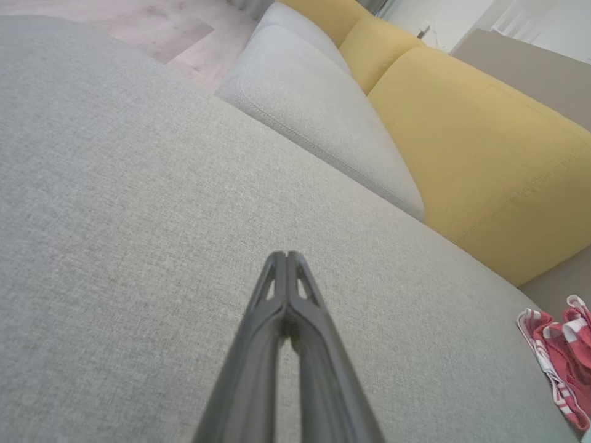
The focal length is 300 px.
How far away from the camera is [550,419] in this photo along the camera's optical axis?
317 millimetres

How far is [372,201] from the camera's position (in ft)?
1.47

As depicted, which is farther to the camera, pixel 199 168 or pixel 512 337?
pixel 512 337

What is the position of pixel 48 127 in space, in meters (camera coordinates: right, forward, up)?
(-0.170, 0.199, 0.065)

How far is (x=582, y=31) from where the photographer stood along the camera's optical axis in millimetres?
1334

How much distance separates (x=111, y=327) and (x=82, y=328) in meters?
0.01

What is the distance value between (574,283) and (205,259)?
3.039 feet

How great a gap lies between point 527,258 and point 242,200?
777mm

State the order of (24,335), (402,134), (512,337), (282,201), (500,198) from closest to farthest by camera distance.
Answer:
(24,335) → (282,201) → (512,337) → (500,198) → (402,134)

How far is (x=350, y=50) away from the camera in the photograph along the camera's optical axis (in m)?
2.17

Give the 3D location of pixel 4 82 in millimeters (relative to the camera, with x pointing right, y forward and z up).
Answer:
(-214, 207, 103)

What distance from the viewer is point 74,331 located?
0.13m

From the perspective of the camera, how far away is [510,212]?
66.3 centimetres

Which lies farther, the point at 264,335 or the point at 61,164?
the point at 61,164

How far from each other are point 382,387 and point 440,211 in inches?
25.95

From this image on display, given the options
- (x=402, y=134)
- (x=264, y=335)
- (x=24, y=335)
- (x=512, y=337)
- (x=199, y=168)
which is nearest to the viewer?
(x=264, y=335)

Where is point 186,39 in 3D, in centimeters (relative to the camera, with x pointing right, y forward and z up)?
(-58.3, 161.3, 98.1)

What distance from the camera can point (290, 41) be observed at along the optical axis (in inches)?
44.60

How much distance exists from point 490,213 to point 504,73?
3.126 ft

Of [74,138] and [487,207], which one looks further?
[487,207]

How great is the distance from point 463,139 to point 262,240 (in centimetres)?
79.7

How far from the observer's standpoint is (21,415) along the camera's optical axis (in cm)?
10.7

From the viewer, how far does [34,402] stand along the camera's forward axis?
111 millimetres
